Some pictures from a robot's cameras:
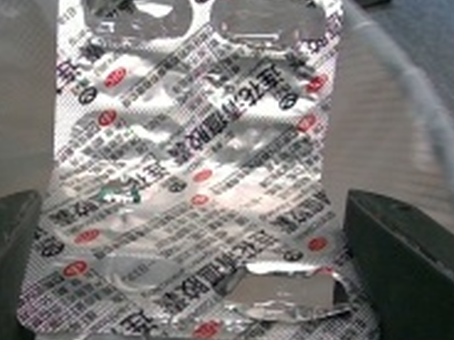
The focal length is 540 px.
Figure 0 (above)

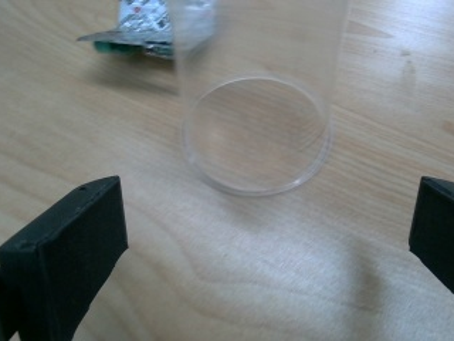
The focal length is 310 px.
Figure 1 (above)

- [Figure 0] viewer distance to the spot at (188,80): 11 cm
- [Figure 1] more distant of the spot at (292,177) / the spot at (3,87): the spot at (3,87)
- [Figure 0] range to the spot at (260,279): 9 cm
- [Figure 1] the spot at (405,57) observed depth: 16 cm
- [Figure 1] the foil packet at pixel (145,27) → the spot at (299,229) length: 14 cm
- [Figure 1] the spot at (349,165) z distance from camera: 13 cm
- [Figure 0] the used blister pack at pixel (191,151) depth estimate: 11 cm
